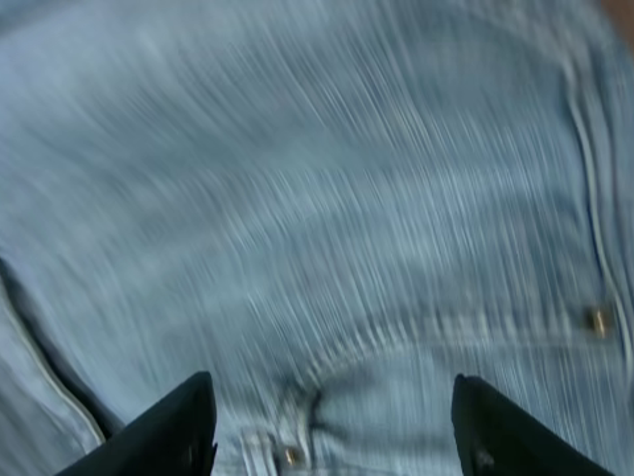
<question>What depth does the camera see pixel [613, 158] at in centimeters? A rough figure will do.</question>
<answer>12 cm.</answer>
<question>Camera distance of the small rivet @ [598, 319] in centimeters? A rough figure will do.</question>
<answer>13 cm.</answer>
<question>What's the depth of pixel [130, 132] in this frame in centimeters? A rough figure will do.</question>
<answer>16 cm.</answer>
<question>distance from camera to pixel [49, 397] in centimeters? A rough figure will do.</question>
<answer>21 cm.</answer>
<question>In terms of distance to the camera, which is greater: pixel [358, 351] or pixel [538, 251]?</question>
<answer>Pixel [358, 351].</answer>
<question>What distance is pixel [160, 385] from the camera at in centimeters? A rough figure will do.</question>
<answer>19 cm.</answer>
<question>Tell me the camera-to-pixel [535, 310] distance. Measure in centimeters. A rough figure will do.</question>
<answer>13 cm.</answer>
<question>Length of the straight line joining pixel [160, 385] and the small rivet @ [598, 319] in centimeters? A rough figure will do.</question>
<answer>17 cm.</answer>
